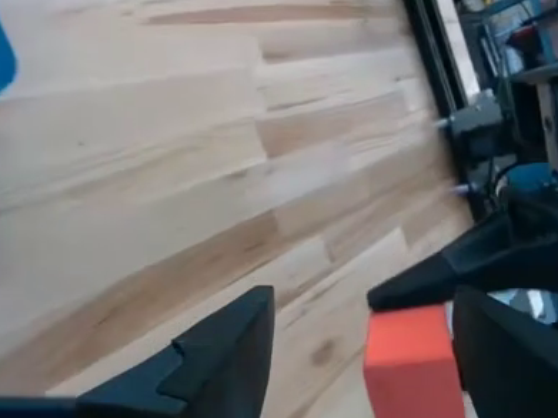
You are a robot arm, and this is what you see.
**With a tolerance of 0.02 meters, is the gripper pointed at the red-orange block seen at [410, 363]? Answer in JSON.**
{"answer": false}

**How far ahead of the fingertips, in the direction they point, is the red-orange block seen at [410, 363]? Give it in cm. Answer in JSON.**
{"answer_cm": 2.9}

